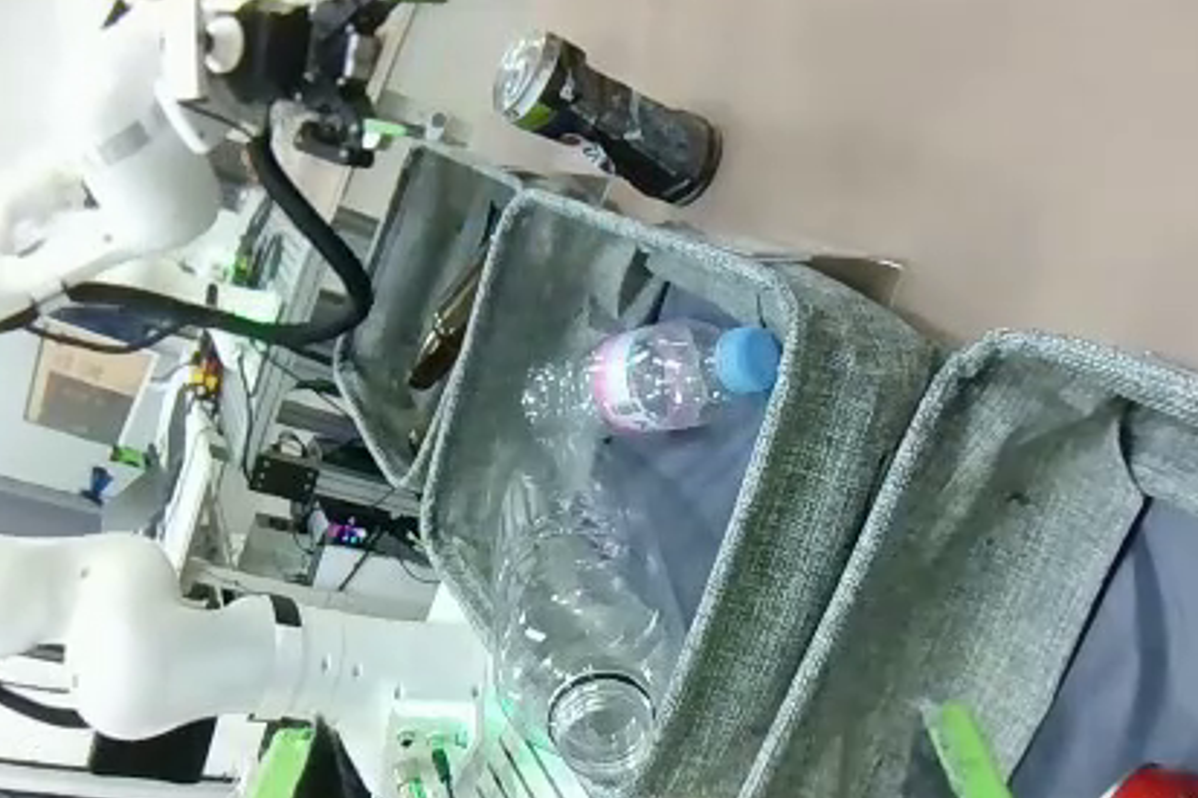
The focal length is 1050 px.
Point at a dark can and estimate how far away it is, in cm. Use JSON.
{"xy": [668, 152], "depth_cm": 59.7}
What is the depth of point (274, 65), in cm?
66.9
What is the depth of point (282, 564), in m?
2.54
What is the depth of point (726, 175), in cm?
59.9
